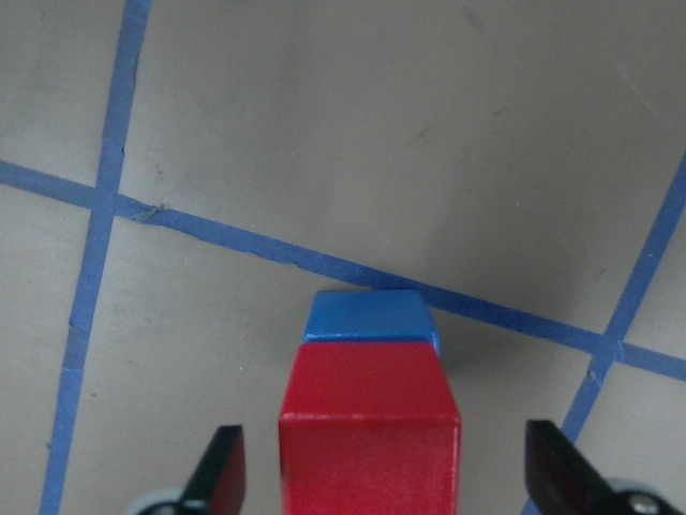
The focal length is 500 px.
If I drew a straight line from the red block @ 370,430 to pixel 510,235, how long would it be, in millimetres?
That's roughly 118 millimetres.
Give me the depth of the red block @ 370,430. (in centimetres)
Depth: 13.4 centimetres.
